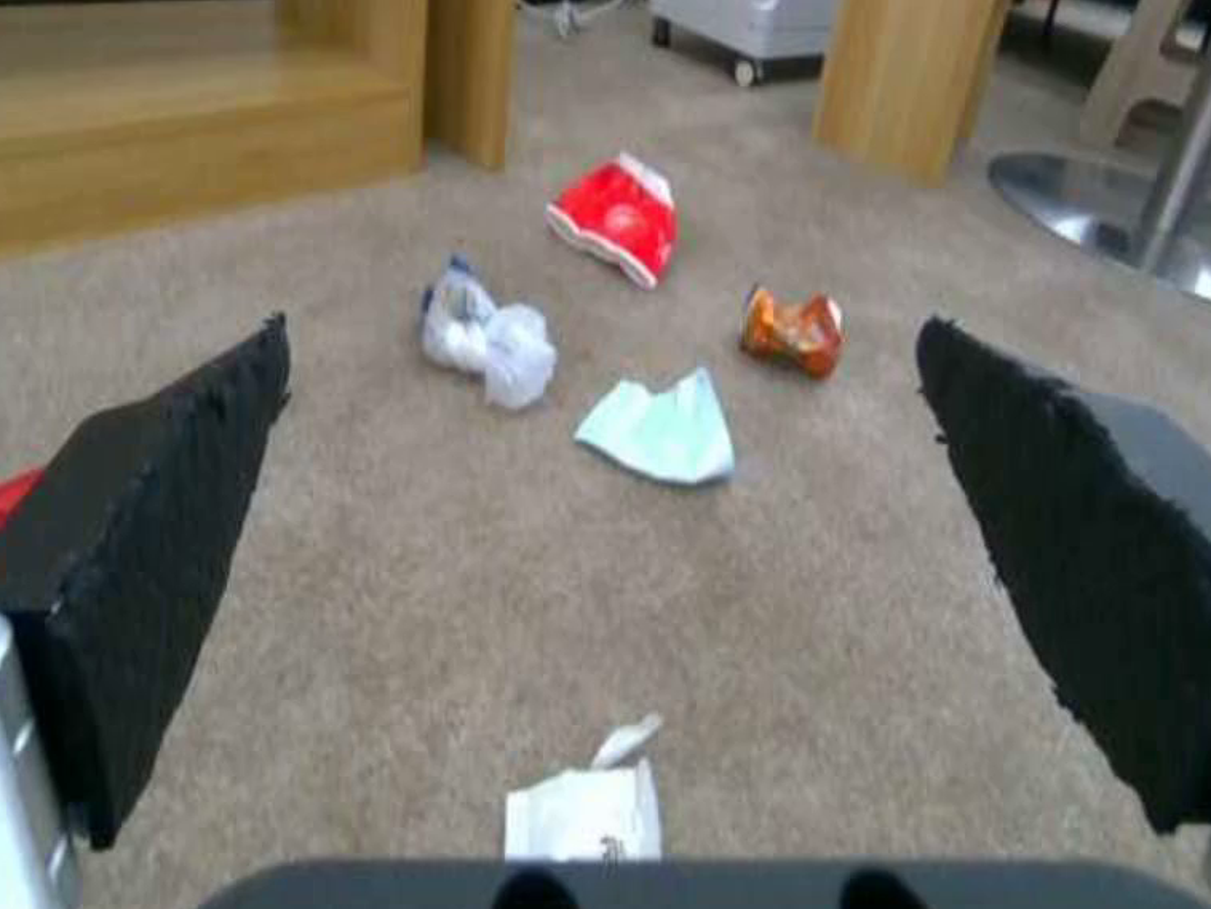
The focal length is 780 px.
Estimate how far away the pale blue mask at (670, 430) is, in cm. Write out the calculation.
Actual size ~ 11.7 cm
Edge pixels: (583, 444), (726, 422)
Size in the image = sqrt((726 - 583)**2 + (444 - 422)**2) = 145 px
Depth = focal length * actual size / size in the image = 780 * 11.7 / 145 = 62.9 cm
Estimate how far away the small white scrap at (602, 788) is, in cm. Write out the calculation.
Actual size ~ 7.4 cm
Edge pixels: (517, 790), (658, 788)
Size in the image = sqrt((658 - 517)**2 + (790 - 788)**2) = 141 px
Depth = focal length * actual size / size in the image = 780 * 7.4 / 141 = 40.9 cm
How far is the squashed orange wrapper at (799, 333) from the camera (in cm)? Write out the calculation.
Actual size ~ 10.1 cm
Edge pixels: (740, 323), (845, 341)
Size in the image = sqrt((845 - 740)**2 + (341 - 323)**2) = 107 px
Depth = focal length * actual size / size in the image = 780 * 10.1 / 107 = 73.6 cm
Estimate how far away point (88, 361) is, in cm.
62.8
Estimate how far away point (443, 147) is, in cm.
109.3
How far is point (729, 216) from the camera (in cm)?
105.5
